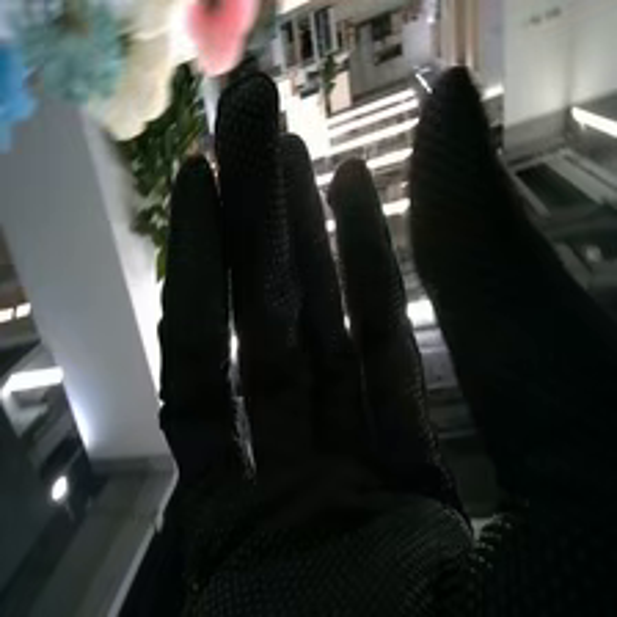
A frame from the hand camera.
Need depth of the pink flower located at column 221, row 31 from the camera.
About 7.6in
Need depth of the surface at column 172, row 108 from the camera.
About 91.1in
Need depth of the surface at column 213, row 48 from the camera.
About 7.7in
